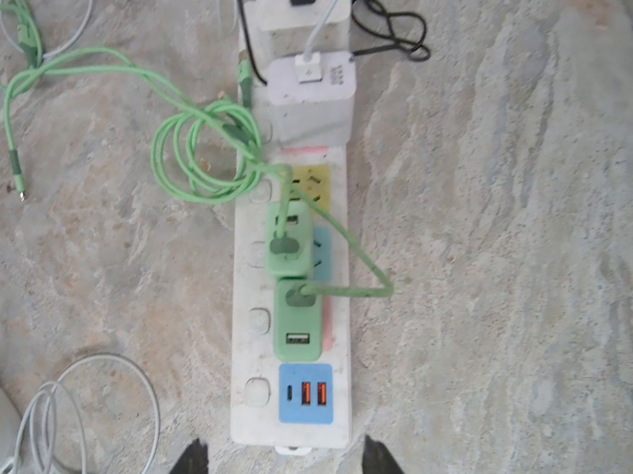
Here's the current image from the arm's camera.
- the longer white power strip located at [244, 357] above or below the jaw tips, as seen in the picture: Above.
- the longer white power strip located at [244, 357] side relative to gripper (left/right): Left.
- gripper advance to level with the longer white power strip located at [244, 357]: 12 cm.
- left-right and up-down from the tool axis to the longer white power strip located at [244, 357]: Left: 3 cm, then down: 8 cm.
